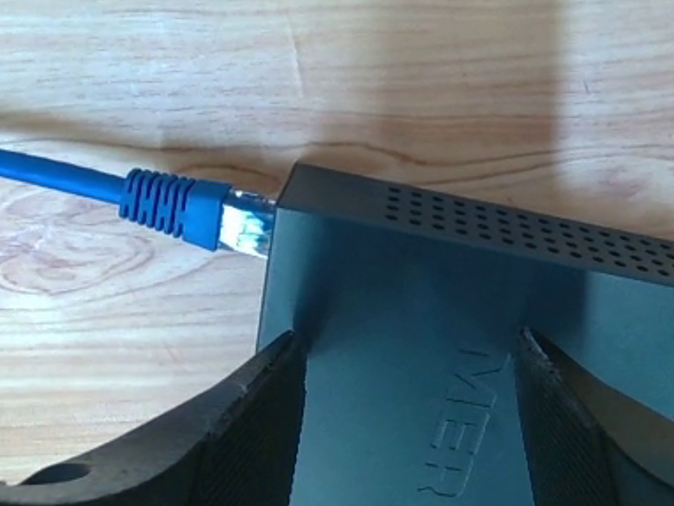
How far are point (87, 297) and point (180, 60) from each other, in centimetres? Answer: 6.9 centimetres
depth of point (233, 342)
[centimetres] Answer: 18.6 centimetres
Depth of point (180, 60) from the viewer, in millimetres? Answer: 152 millimetres
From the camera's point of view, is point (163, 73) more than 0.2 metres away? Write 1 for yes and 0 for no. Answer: 0
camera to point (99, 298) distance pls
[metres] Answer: 0.184 metres
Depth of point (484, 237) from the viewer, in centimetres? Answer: 14.1 centimetres
